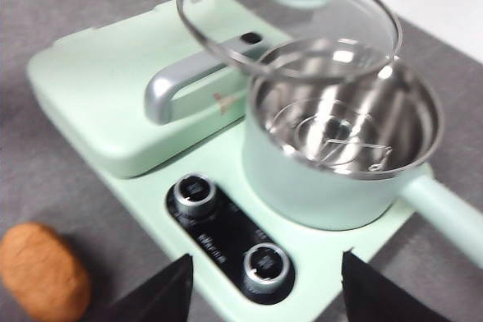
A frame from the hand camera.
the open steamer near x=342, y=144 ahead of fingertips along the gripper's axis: 23.7 cm
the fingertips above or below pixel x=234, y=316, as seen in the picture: above
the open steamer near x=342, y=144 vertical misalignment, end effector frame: down 2.8 cm
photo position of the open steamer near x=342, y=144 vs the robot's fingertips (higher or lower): higher
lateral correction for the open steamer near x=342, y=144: right 7.2 cm
